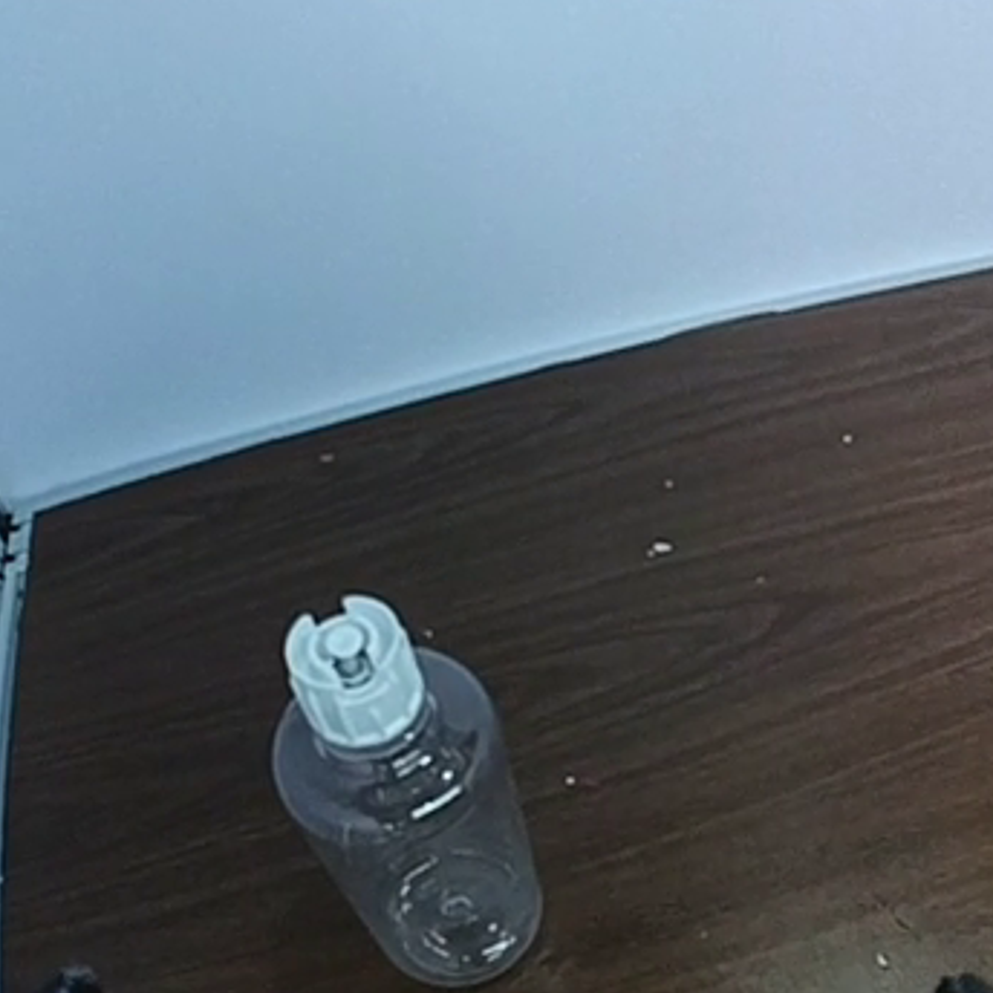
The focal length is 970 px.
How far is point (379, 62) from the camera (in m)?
0.488
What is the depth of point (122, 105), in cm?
46.5
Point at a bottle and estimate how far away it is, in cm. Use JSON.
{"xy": [388, 757], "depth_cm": 25.1}
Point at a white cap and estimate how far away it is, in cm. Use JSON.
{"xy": [356, 682], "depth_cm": 24.0}
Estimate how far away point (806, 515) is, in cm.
50.0
